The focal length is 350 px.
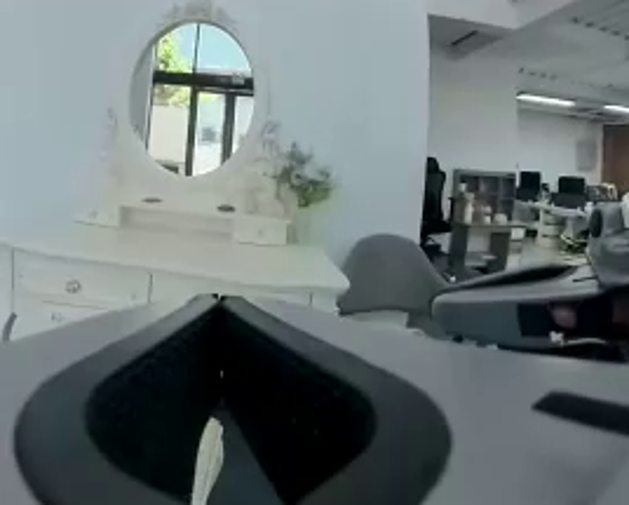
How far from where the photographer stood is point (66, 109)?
3.198 ft

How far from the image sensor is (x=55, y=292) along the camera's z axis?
2.532ft

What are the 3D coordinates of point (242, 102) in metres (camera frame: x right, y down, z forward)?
(-0.232, -0.503, 1.113)

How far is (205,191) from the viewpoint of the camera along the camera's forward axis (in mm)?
1142

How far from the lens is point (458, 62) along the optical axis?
3613 millimetres

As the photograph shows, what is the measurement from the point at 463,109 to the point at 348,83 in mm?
3193

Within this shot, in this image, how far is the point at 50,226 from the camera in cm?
108.5

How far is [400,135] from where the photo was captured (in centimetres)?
125.6

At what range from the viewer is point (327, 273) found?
37.18 inches

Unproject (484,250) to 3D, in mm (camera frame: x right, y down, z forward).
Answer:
(1819, 42, 3920)

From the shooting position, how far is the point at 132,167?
1070 millimetres

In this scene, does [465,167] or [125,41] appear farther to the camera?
[465,167]

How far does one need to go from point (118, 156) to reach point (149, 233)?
295 millimetres

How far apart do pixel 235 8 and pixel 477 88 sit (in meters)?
3.635

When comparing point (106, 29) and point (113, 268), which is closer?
point (113, 268)

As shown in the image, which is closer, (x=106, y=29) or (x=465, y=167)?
(x=106, y=29)

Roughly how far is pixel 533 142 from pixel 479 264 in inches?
73.74
